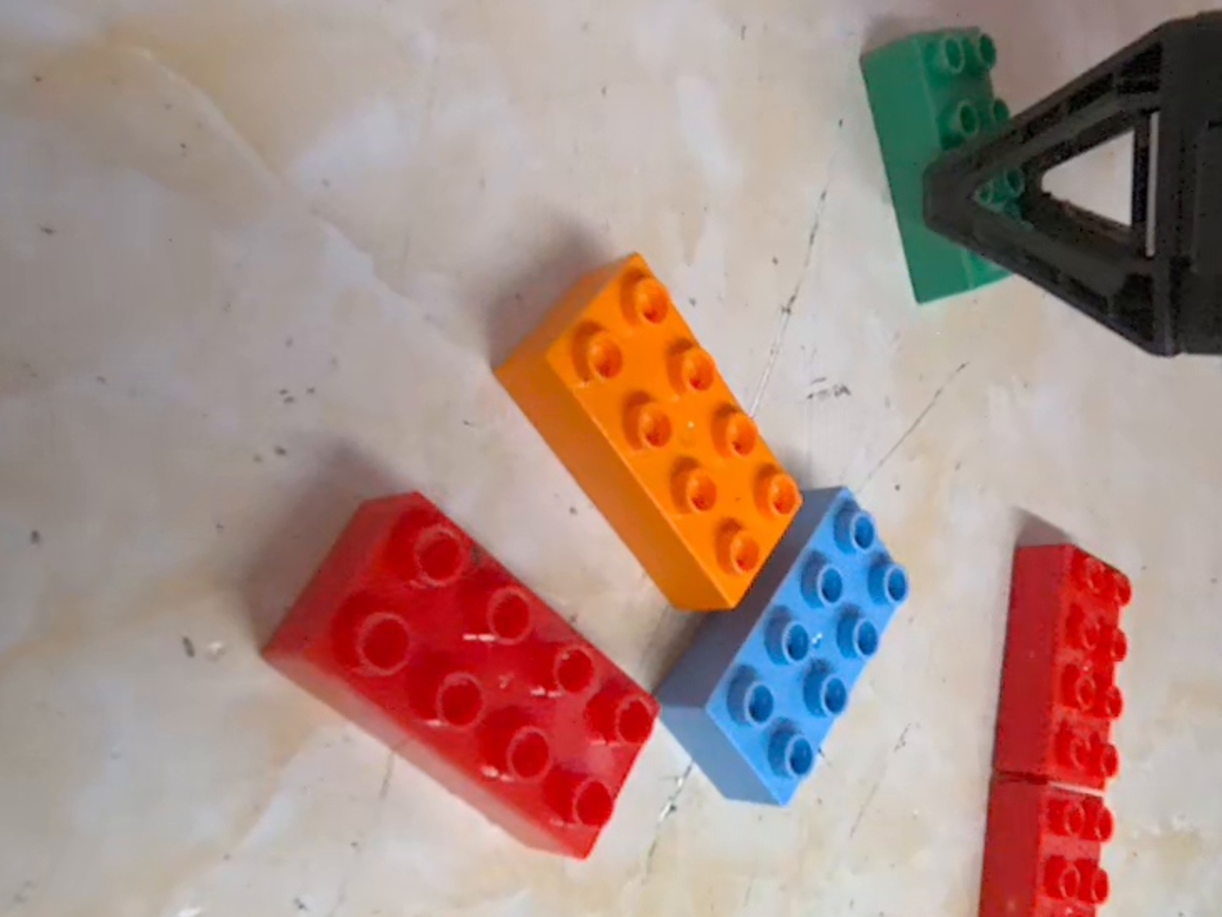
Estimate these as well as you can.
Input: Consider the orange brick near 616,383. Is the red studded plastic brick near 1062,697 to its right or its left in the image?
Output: right
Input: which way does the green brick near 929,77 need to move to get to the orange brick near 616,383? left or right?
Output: left
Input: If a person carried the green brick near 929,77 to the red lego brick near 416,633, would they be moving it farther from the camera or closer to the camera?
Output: closer
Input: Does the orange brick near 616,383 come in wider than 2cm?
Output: yes
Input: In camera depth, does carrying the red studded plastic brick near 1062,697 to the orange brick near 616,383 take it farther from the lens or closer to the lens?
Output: closer
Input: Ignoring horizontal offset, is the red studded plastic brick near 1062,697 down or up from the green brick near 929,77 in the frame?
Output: down
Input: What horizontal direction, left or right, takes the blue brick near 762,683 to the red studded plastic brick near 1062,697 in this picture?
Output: right
